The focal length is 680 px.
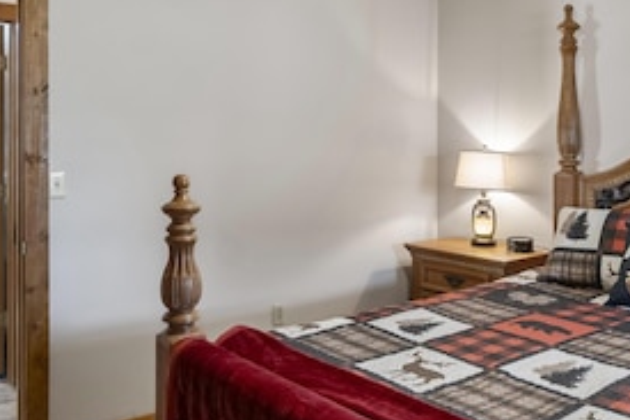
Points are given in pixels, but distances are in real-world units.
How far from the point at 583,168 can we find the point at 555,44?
2.30ft

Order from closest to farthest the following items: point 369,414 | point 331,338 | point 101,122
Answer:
point 369,414, point 331,338, point 101,122

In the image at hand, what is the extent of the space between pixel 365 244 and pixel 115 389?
5.16ft

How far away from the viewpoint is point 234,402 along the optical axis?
1816mm

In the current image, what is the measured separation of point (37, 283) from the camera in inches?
118

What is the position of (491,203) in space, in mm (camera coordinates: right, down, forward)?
(1073, -47, 4010)

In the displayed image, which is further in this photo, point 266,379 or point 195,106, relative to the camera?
point 195,106

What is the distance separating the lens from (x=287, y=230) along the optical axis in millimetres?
3723

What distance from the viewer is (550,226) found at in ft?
12.2

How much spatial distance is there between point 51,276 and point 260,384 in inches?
64.0

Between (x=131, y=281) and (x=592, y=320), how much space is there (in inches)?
79.7

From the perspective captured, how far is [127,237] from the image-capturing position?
3.22 m

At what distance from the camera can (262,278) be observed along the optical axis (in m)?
3.66

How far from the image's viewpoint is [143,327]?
3.31m

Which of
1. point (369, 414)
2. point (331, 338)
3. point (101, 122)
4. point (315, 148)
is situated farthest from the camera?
point (315, 148)

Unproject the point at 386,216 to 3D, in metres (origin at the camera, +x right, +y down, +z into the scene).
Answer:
(0.45, 0.03, 4.14)

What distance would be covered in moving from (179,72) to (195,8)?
33 centimetres

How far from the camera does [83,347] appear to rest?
124 inches

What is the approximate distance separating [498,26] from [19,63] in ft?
8.38

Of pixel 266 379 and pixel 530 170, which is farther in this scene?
pixel 530 170

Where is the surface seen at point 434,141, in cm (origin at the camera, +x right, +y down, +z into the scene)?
(79, -45, 433)

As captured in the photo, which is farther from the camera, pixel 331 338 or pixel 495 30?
pixel 495 30

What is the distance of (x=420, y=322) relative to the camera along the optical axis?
2.46m
